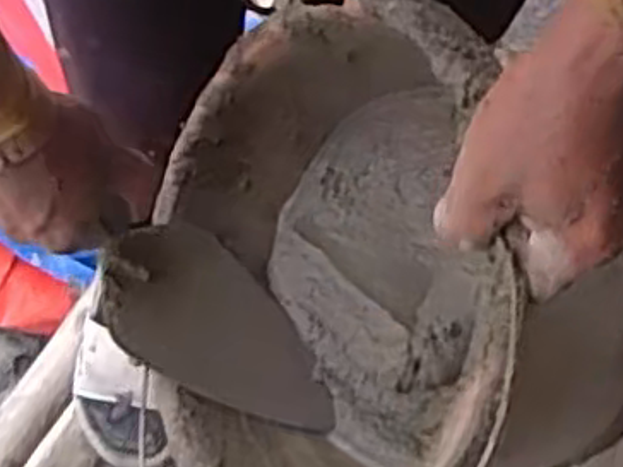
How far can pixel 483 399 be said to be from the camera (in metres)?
0.416

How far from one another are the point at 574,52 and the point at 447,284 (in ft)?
0.734

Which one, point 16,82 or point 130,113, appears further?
point 130,113

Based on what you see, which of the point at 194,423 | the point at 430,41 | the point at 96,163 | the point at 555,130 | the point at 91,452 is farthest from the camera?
the point at 91,452

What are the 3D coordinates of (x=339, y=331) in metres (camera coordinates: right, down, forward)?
(0.016, 0.054, 0.591)

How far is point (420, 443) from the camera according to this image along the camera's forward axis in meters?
0.596

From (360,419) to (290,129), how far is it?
0.174m

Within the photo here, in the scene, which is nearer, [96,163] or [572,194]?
[572,194]

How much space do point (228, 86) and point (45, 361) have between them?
0.518 m

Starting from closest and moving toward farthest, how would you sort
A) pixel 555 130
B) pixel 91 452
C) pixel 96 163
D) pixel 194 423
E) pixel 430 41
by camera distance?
pixel 555 130 < pixel 430 41 < pixel 96 163 < pixel 194 423 < pixel 91 452

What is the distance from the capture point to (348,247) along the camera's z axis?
61.1cm

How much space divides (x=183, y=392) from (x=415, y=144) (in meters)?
0.191

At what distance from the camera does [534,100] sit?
0.383m

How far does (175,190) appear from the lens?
2.043 feet

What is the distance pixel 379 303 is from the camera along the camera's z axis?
0.580 m

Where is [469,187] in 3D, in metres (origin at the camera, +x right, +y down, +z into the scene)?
(0.059, -0.017, 0.401)

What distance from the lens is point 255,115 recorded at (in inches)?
24.44

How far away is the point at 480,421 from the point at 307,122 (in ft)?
0.860

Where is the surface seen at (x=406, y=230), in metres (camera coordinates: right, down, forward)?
(0.054, -0.002, 0.609)

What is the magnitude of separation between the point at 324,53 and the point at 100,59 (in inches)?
5.42

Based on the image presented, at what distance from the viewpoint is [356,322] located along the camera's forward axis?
22.92 inches

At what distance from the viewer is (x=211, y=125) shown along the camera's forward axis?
0.613 meters

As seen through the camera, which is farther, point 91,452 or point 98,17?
point 91,452
